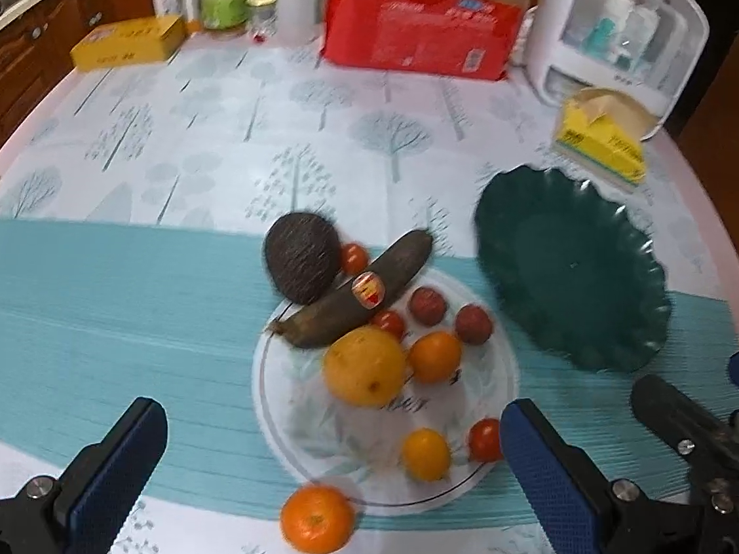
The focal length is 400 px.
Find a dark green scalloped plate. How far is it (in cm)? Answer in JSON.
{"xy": [572, 272], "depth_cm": 34.1}
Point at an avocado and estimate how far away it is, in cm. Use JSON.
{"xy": [303, 249], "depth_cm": 27.9}
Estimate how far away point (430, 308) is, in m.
0.293
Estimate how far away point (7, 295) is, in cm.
29.9
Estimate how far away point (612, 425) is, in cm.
26.8
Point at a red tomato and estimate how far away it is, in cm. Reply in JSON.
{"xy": [485, 446], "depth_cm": 24.1}
